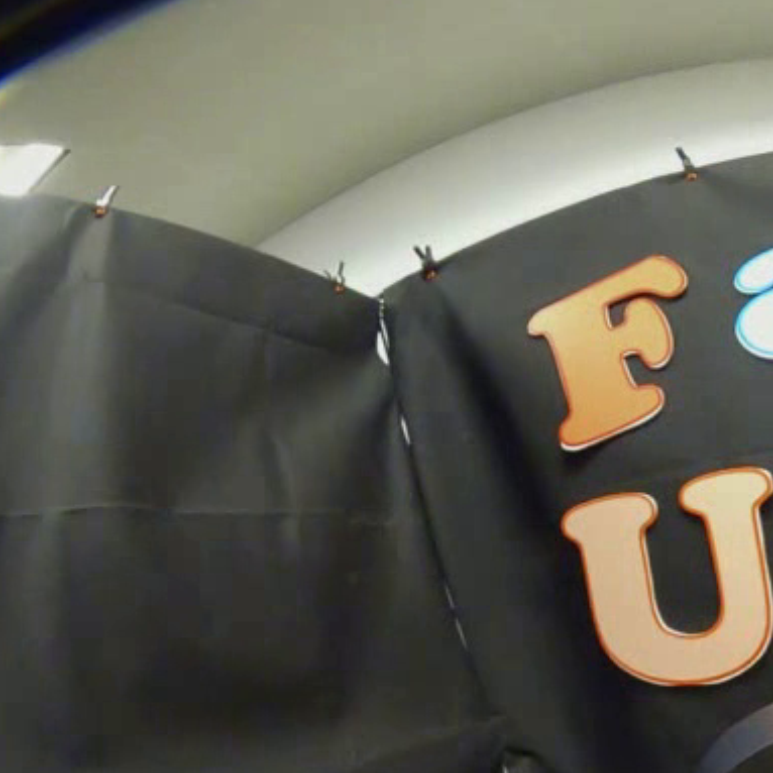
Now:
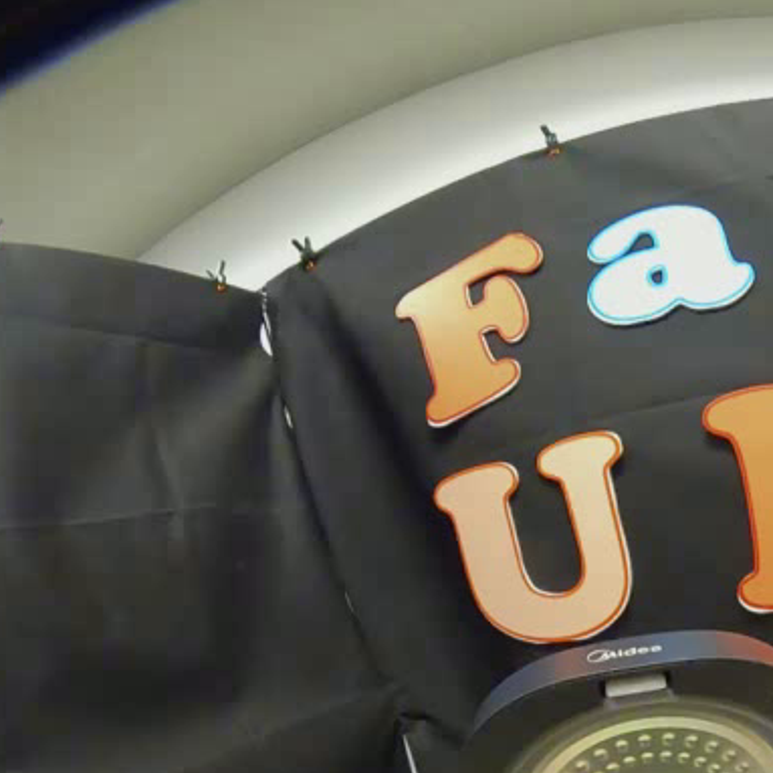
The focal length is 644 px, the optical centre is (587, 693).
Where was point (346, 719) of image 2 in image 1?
[450, 750]
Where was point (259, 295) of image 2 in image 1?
[376, 301]
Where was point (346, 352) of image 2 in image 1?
[468, 367]
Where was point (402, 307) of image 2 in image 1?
[535, 324]
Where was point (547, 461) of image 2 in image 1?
[691, 494]
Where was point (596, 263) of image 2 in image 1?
[743, 293]
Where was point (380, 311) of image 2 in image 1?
[509, 327]
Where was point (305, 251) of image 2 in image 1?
[426, 259]
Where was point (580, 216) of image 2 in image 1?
[723, 244]
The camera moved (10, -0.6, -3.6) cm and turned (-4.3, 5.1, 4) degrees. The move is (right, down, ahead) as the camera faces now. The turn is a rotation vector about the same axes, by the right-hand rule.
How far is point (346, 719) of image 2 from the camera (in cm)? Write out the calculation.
In image 1: (450, 750)
Lens distortion: too large to triangulate
Estimated depth ~ 102.3 cm
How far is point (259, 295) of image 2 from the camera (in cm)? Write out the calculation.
In image 1: (376, 301)
Lens distortion: too large to triangulate
Estimated depth ~ 98.5 cm
